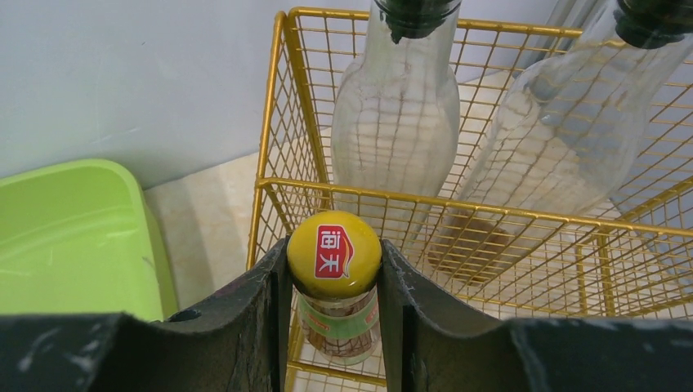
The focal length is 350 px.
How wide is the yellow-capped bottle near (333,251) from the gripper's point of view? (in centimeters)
I'd put it at 2.7 cm.
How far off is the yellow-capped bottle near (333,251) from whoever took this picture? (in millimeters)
The yellow-capped bottle near (333,251) sits about 120 mm away.
